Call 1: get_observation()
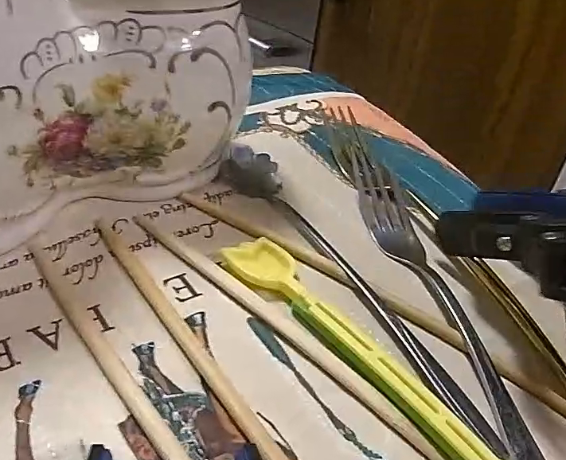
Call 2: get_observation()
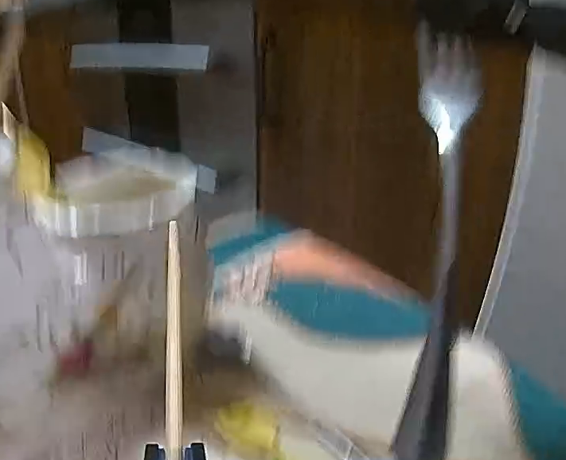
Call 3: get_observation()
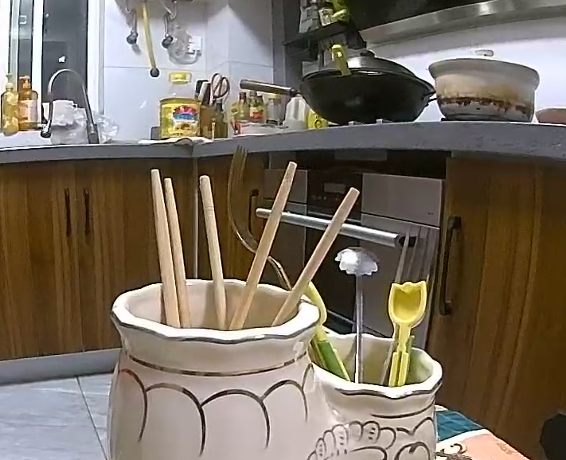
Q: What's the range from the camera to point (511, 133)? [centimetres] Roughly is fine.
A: 60
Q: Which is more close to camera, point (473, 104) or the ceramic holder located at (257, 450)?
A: ceramic holder located at (257, 450)
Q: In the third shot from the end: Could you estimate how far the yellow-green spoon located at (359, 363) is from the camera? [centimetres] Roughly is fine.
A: 15
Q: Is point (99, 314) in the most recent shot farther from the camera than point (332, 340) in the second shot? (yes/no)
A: yes
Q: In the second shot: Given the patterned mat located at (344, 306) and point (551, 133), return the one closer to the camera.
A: patterned mat located at (344, 306)
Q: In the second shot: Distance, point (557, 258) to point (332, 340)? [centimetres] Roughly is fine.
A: 25
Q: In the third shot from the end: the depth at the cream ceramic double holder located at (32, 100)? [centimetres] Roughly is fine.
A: 14
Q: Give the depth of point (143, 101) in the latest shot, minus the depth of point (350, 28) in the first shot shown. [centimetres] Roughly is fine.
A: 142
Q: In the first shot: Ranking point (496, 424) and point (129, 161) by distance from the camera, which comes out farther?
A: point (129, 161)
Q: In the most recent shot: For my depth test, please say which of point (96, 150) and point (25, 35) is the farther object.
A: point (25, 35)
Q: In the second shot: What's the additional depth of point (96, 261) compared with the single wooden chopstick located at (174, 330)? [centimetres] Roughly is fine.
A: 4
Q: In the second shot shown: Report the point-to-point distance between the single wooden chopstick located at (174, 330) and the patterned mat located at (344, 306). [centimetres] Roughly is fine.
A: 17
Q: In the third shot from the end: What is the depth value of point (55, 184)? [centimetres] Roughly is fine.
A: 17
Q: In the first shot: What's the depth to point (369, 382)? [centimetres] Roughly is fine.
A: 15
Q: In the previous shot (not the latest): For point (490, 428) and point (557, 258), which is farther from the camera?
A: point (557, 258)
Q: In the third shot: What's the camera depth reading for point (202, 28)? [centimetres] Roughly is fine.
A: 215
